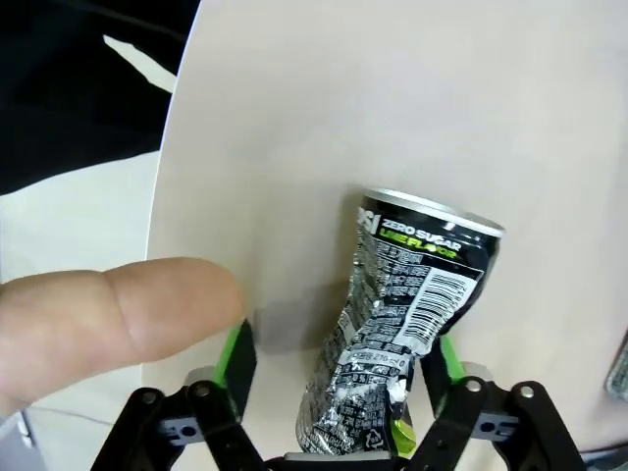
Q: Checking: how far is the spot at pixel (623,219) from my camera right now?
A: 5.5 inches
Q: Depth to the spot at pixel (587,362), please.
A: 6.3 inches
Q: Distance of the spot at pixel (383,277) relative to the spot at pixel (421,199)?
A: 2.0 inches
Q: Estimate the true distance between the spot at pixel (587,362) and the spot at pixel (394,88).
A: 7.5 inches
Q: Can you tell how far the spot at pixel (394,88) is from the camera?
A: 5.0 inches
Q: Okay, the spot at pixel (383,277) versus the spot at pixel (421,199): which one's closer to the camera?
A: the spot at pixel (383,277)
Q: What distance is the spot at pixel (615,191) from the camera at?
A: 5.4 inches
